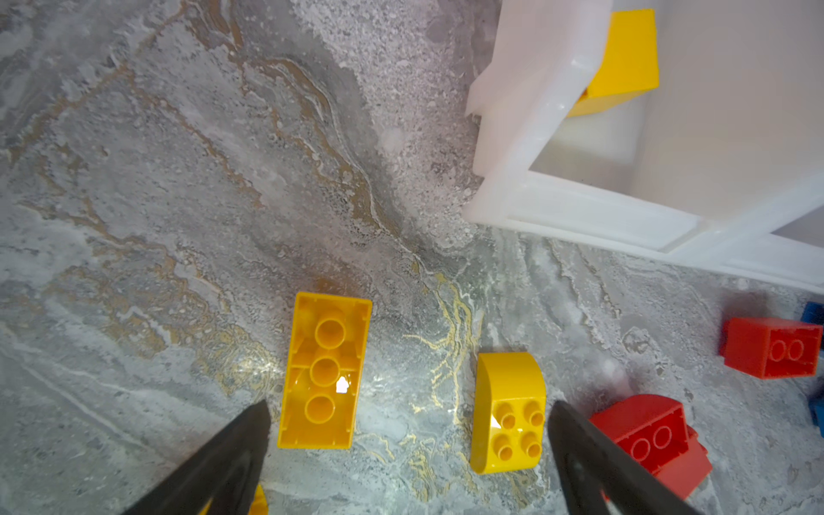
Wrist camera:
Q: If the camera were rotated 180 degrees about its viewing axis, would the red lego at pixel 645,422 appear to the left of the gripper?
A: yes
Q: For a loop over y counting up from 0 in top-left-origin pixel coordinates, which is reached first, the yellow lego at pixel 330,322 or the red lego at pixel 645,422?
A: the yellow lego
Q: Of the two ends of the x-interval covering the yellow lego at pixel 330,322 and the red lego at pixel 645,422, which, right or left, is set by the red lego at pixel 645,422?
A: right
